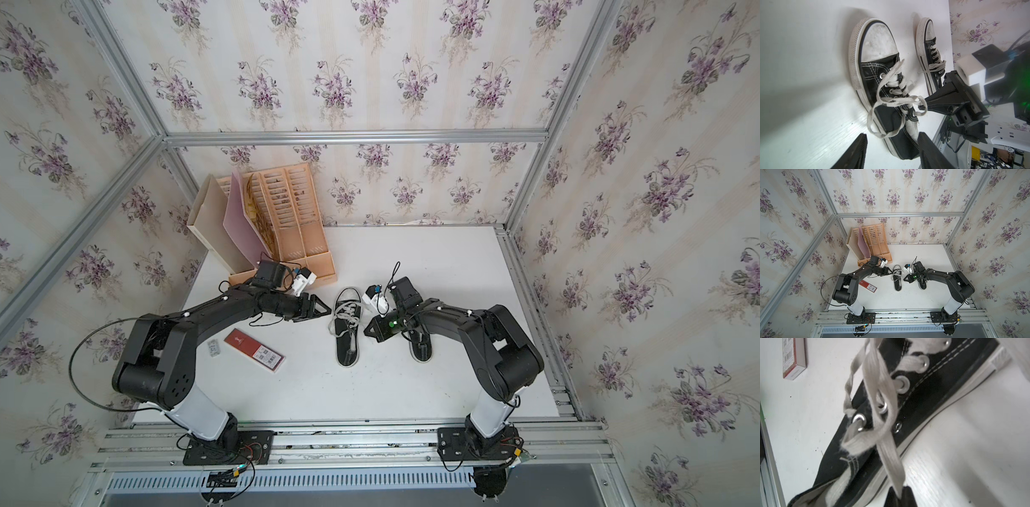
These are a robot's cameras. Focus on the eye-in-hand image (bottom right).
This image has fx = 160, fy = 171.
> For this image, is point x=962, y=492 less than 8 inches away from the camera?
yep
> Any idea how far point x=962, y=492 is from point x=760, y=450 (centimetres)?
36.3 centimetres
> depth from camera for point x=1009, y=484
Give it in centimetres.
10.4 centimetres
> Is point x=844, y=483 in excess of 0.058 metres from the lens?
yep
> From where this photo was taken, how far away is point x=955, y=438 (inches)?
4.8 inches
